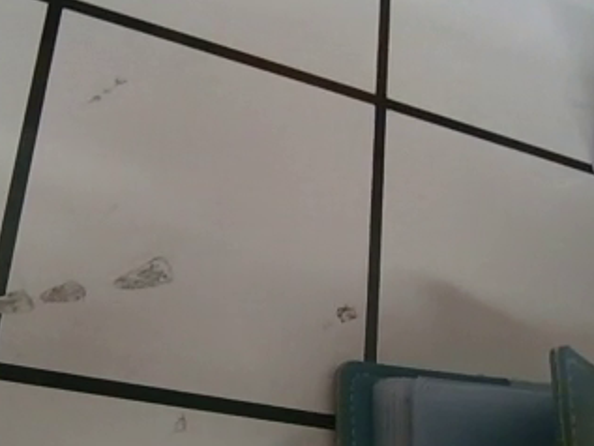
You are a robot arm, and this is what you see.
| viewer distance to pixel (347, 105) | 22.9 cm |
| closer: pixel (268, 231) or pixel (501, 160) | Pixel (268, 231) |
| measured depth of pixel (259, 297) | 19.5 cm |
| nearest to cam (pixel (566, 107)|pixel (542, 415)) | Pixel (542, 415) |
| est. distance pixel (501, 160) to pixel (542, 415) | 9.1 cm |
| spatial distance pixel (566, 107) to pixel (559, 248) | 5.4 cm |
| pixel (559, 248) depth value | 24.8 cm |
